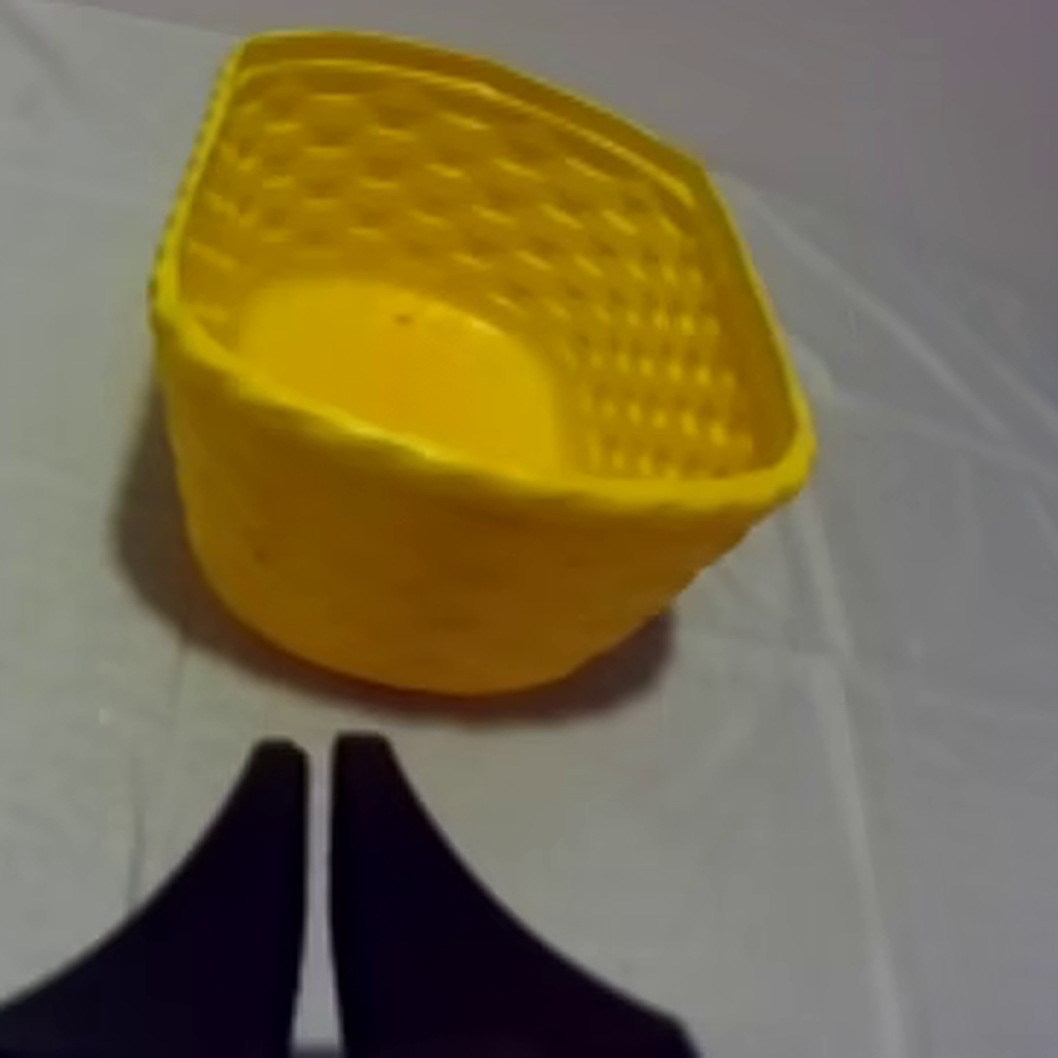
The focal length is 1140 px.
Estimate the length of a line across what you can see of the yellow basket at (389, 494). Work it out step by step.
Physical span: about 16.4 cm
Edge pixels: (157, 281), (790, 492)
Apparent span = sqrt((790 - 157)^2 + (492 - 281)^2) = 667 px
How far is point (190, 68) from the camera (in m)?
0.553
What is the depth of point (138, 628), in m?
0.319
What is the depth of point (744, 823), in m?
0.325
